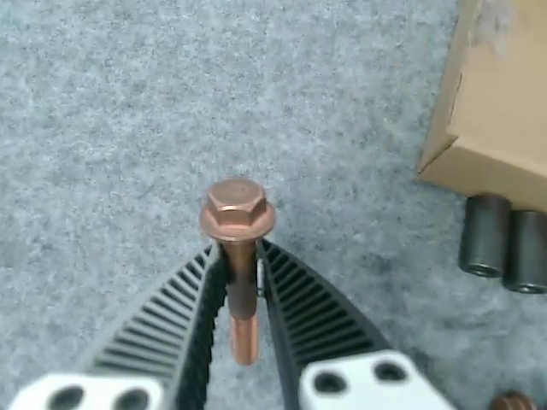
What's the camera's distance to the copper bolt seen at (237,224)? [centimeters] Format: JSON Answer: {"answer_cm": 11}
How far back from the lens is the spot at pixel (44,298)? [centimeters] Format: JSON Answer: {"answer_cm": 17}
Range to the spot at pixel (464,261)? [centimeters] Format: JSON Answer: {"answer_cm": 17}
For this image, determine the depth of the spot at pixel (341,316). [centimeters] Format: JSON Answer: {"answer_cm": 10}
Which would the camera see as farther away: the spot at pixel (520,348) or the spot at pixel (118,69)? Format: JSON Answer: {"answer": "spot at pixel (118,69)"}
